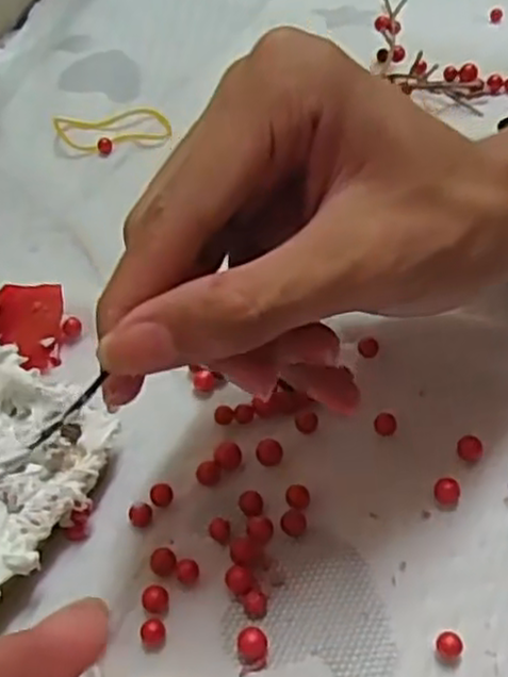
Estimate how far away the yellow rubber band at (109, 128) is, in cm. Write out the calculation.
Opposite edges: (56, 137), (171, 124)
Physical size ~ 5.5 cm
Size in the image = sqrt((171 - 56)**2 + (137 - 124)**2) = 116 px
Focal length ~ 780 px
Depth = focal length * physical size / size in the image = 780 * 5.5 / 116 = 37.0 cm
